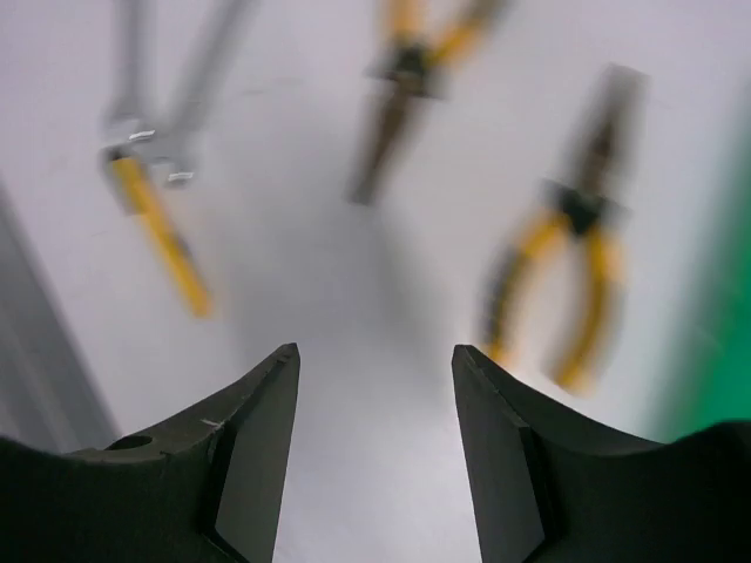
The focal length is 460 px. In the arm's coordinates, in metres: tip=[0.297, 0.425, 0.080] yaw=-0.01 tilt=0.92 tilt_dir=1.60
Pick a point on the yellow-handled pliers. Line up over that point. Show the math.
Yellow-handled pliers: pixel (577, 214)
Where the gripper would land: (386, 343)
Gap right in the image: about 0.100 m
Gap up in the image: about 0.066 m
Image right, in the arm's axes = (cos(yaw), sin(yaw)) = (cos(-0.01), sin(-0.01)) = (1.000, -0.010)
Image up, in the arm's axes = (-sin(yaw), cos(yaw)) = (0.010, 1.000)
Move = gap right * image right + gap up * image up = 0.100 * (1.000, -0.010) + 0.066 * (0.010, 1.000) = (0.101, 0.065) m
Goal = tip + move = (0.297, 0.425) + (0.101, 0.065) = (0.398, 0.490) m
Length of the move = sqrt(0.101^2 + 0.065^2) = 0.120 m
Lined up already (within 0.02 m)? 0.120 >= 0.02, so no
